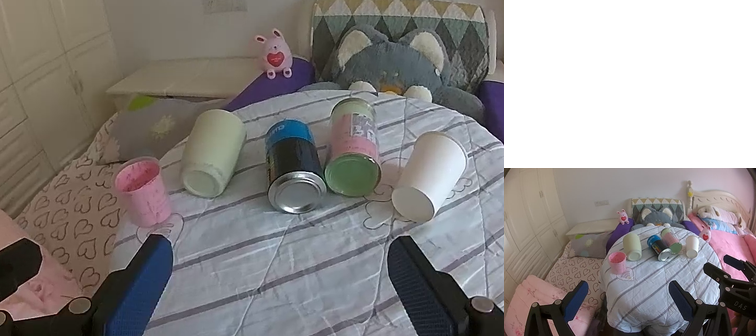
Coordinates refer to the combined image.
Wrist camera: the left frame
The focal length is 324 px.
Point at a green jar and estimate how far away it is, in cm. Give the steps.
Location: (353, 150)
Endpoints: (328, 147), (378, 147)
Apparent size = 378 − 328 = 50 px
Real size ≈ 5.9 cm
Depth = focal length × real size / apparent size = 324 × 5.9 / 50 = 38.2 cm
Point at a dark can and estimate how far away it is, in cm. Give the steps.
Location: (291, 166)
Endpoints: (267, 171), (319, 160)
Apparent size = √((319 − 267)² + (171 − 160)²) = 53 px
Real size ≈ 6.1 cm
Depth = focal length × real size / apparent size = 324 × 6.1 / 53 = 37.3 cm
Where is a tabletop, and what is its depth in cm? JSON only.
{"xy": [311, 293], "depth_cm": 28.1}
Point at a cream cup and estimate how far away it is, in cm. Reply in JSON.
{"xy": [213, 161], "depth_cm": 38.6}
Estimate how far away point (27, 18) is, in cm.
127.9
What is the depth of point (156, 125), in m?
1.236
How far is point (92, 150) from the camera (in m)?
1.422
